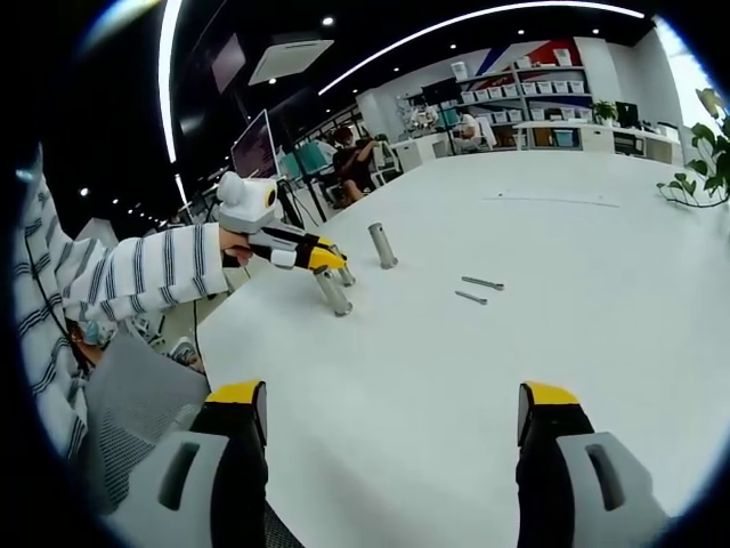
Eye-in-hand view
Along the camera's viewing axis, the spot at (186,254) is 24 cm out.
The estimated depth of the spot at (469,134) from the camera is 342 cm.
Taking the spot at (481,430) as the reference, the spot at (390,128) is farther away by 503 cm.
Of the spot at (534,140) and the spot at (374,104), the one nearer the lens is the spot at (534,140).
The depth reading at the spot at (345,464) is 14 cm.
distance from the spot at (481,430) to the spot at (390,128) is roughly 633 cm
